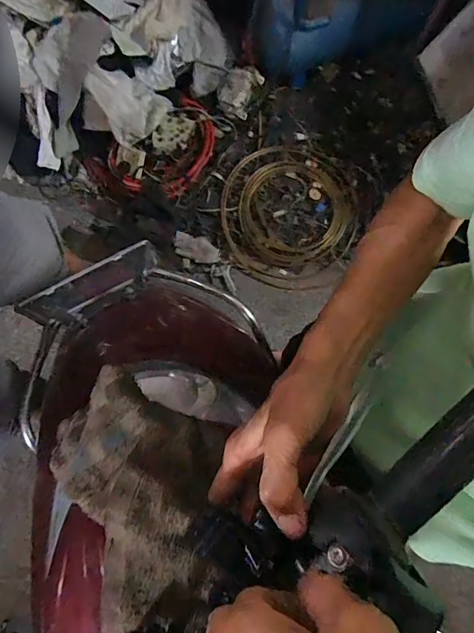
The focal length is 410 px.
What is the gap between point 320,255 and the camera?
4.327ft

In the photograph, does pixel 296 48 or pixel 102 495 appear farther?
pixel 296 48

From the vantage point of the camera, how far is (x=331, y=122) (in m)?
1.33

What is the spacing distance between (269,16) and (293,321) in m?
0.94

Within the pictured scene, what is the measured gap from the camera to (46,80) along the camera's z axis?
1.15 meters

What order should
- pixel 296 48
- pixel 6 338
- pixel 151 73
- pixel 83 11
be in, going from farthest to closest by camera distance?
pixel 296 48 > pixel 151 73 > pixel 83 11 > pixel 6 338

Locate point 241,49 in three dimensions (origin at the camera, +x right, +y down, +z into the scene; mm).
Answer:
(16, -906, 1386)

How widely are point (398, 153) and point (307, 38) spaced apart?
0.45 metres

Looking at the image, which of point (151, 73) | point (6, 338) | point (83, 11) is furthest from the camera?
point (151, 73)

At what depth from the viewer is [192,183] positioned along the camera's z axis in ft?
4.23

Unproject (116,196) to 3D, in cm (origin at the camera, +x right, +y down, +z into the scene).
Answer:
(-37.9, -37.9, 129.0)

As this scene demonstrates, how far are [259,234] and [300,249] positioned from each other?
0.466 feet

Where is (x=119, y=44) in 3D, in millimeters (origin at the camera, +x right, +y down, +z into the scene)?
(-317, -735, 1105)

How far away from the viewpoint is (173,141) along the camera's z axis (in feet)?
4.10

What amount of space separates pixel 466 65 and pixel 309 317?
2.810 feet

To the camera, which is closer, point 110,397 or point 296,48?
point 110,397

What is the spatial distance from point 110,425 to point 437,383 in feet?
1.03

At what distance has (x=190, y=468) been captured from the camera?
0.37 m

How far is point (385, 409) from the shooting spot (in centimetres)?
36.7

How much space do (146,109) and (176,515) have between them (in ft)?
3.82

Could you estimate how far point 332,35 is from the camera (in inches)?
49.67

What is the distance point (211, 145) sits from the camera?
4.250 feet
